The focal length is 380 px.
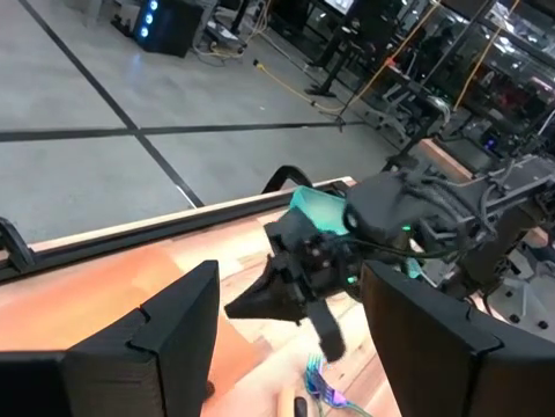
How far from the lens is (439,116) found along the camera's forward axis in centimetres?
415.5

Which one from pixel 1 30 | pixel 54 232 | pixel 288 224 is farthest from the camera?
pixel 1 30

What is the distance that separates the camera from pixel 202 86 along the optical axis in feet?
10.61

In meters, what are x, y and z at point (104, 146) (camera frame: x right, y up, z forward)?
(-0.934, 0.334, 1.968)

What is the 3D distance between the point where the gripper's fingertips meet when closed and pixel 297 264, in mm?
277

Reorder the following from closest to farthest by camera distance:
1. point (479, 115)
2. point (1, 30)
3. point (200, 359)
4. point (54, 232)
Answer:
1. point (200, 359)
2. point (54, 232)
3. point (1, 30)
4. point (479, 115)

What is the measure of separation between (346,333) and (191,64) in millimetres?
3385

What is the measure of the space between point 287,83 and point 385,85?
1208 mm

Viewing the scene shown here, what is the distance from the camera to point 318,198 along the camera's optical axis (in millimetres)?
796

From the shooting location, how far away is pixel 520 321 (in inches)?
115.49

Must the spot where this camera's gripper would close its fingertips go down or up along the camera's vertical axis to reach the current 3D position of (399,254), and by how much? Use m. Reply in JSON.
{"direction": "down", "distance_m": 0.024}

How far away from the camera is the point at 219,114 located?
9.790 feet

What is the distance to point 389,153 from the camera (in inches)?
180.78

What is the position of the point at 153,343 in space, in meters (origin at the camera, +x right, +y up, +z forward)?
(-0.020, -0.022, 0.059)

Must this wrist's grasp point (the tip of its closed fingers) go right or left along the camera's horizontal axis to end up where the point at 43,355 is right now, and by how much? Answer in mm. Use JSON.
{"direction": "left", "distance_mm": 26}

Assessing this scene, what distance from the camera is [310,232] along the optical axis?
369mm

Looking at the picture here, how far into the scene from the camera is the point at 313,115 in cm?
416.7

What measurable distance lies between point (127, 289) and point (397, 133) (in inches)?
197.79

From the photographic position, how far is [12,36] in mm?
2284

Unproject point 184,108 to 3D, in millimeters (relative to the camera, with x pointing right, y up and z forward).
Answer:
(-699, 747, 2767)

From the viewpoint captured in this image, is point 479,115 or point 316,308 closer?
point 316,308

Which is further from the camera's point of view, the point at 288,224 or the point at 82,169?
the point at 82,169

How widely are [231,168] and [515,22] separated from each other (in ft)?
11.71

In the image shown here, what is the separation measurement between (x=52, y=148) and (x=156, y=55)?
1.81 meters

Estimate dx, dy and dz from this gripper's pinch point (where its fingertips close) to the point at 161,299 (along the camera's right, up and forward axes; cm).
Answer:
(-2.8, 0.1, -3.2)

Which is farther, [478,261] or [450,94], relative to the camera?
[450,94]

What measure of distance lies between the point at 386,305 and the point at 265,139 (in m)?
3.05
